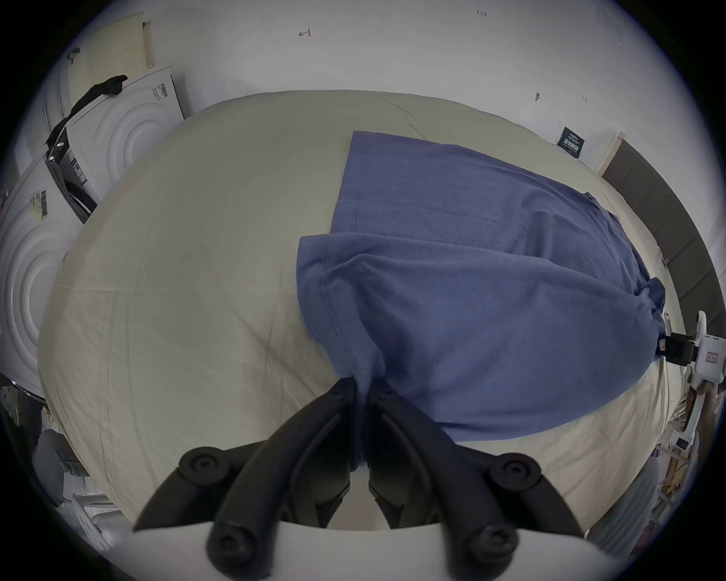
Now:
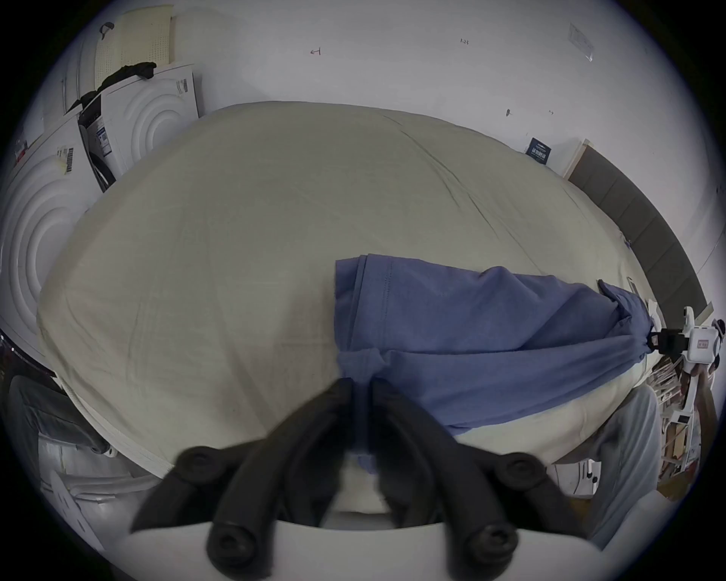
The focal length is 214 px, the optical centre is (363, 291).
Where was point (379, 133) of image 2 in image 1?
[372, 129]
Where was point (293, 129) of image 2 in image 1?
[255, 136]
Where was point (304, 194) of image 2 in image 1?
[219, 288]
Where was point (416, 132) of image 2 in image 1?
[427, 122]
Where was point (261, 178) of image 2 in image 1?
[181, 246]
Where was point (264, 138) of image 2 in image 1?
[215, 157]
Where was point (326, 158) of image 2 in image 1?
[274, 192]
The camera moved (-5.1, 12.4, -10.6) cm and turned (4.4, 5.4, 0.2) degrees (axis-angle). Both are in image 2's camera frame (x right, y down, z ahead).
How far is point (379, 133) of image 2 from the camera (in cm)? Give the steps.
Match in image 1: (372, 129)
Lens distortion: too large to triangulate
Depth ≈ 40.3 cm
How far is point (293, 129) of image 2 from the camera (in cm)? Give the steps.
Match in image 1: (255, 136)
Lens distortion: too large to triangulate
Depth ≈ 37.7 cm
